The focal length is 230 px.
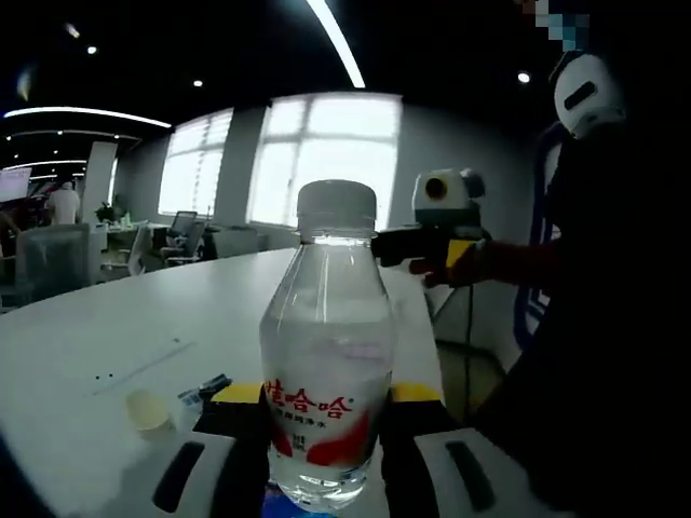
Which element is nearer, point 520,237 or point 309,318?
point 309,318

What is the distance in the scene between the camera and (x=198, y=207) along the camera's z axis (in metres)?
3.062

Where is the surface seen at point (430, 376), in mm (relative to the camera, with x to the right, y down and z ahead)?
(224, 242, 464)

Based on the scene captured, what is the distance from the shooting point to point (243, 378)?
38.2 cm

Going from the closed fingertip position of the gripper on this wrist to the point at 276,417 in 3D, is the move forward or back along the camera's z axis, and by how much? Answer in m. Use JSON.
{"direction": "back", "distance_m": 0.049}

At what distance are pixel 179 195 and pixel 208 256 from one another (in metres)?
2.236

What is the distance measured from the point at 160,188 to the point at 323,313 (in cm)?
485.4

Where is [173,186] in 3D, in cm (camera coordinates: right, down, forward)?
(-291.5, -156.0, 317.3)

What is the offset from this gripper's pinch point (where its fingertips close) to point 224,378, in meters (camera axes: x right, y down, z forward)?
(-0.190, 0.134, 0.212)

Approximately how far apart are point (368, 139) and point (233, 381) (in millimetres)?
2506

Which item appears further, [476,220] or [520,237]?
[520,237]

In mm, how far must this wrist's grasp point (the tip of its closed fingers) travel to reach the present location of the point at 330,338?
63

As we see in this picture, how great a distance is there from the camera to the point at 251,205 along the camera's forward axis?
273.2cm

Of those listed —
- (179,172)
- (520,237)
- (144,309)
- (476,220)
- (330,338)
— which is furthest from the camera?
(179,172)

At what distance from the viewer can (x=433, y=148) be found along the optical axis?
77.12 inches

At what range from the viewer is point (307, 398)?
69 millimetres

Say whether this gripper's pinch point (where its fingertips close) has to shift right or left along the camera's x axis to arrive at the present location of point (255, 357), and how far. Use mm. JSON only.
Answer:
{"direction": "left", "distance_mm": 168}

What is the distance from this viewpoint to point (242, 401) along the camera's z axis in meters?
0.079

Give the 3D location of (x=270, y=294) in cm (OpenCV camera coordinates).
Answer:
(-23.5, 7.9, 81.8)

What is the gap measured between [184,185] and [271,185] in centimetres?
189.9

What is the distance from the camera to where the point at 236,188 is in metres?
2.736

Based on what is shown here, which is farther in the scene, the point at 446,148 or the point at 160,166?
the point at 160,166

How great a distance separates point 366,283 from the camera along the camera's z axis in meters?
0.080

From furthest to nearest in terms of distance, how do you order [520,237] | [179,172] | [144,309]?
[179,172]
[520,237]
[144,309]

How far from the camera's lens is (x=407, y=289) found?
3.736 feet

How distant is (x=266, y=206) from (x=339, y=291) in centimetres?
286.9

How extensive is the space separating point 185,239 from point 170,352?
2.439 meters
